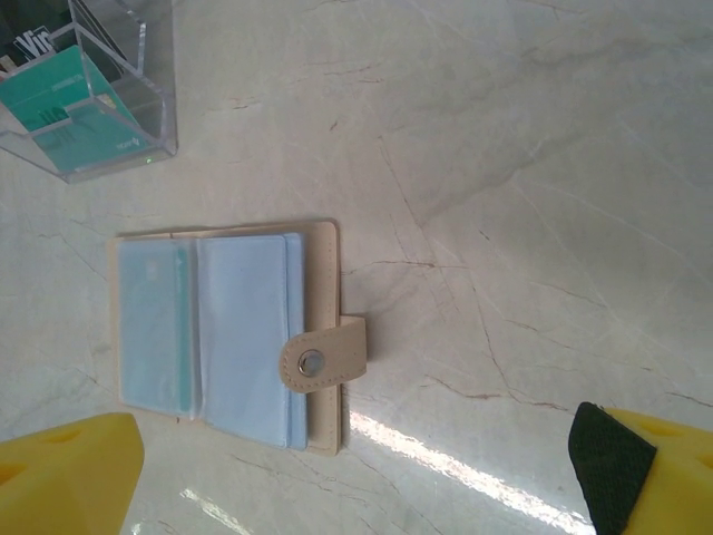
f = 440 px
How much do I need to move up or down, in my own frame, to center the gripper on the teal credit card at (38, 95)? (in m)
Up: 0.053m.
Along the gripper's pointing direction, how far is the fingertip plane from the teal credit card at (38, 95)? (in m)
0.183m.
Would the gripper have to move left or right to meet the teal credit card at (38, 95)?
Left.
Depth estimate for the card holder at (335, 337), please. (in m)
0.169m.
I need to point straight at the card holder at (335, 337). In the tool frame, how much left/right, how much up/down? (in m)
Left: 0.008m and down: 0.026m.
